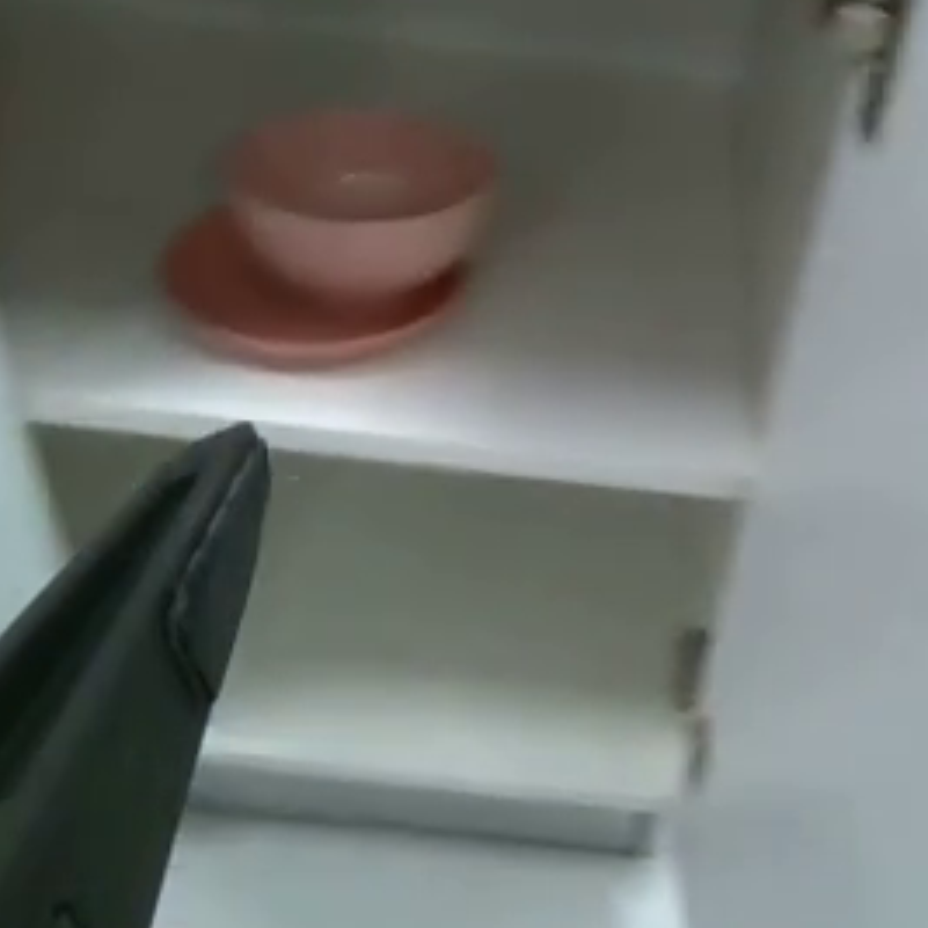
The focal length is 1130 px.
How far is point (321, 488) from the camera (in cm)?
86.9
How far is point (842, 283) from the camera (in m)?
0.428
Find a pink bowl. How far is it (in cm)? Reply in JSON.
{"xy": [359, 182], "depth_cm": 63.9}
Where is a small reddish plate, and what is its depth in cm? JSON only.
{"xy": [265, 321], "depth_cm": 57.7}
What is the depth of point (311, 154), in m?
0.632
